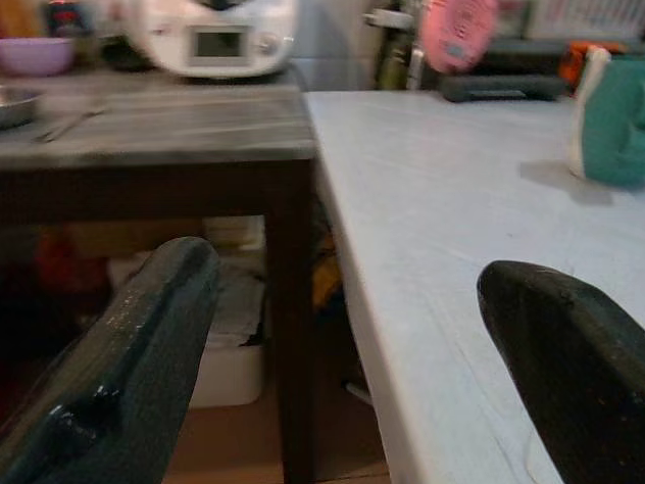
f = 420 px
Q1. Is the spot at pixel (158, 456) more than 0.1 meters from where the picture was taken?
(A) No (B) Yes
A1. A

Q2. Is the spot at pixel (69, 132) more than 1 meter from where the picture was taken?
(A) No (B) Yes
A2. A

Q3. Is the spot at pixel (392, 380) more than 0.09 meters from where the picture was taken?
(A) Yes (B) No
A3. A

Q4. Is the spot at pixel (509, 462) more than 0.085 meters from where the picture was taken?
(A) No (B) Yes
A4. B

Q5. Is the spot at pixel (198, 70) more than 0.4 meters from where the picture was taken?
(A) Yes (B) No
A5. A

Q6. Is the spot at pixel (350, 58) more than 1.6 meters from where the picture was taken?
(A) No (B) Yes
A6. A

